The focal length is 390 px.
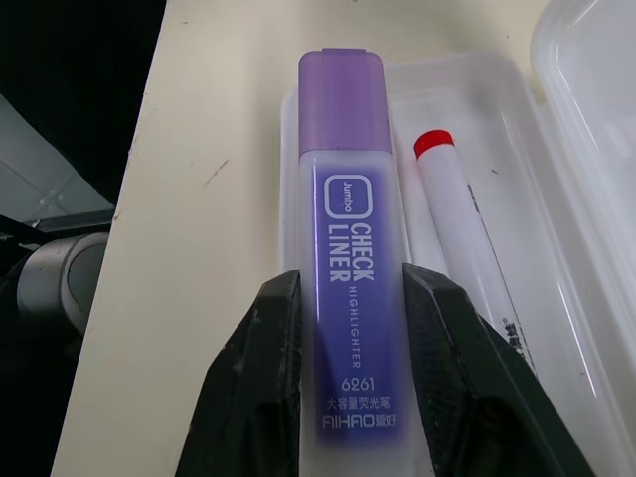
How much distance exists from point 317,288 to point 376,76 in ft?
0.216

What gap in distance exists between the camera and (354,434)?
0.084 metres

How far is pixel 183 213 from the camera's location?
0.158 m

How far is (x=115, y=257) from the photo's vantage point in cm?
15.2

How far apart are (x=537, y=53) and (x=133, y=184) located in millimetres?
172

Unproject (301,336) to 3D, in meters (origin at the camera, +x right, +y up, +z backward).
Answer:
(-0.003, -0.023, -0.091)

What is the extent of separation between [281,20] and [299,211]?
14.9 cm

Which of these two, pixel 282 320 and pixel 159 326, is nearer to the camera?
pixel 282 320

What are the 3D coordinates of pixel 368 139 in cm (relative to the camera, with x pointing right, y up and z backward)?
(1.4, 2.7, -10.6)

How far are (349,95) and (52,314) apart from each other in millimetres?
255

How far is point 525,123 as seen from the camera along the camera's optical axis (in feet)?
0.497

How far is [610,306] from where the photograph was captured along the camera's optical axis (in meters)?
0.119

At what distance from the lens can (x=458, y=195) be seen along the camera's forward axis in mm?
135

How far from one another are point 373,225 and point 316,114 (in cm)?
3.6

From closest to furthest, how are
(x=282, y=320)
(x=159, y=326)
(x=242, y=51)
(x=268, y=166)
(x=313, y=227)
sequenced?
(x=282, y=320) → (x=313, y=227) → (x=159, y=326) → (x=268, y=166) → (x=242, y=51)

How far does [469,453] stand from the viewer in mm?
63

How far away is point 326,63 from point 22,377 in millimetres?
259

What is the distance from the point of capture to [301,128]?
4.38 inches

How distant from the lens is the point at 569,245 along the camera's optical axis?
0.422ft

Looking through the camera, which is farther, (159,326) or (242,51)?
(242,51)

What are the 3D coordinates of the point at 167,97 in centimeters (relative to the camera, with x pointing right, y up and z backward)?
(-7.2, 6.8, -19.0)

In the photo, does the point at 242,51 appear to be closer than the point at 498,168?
No

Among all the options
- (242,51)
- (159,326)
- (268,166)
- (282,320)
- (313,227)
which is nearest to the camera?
(282,320)
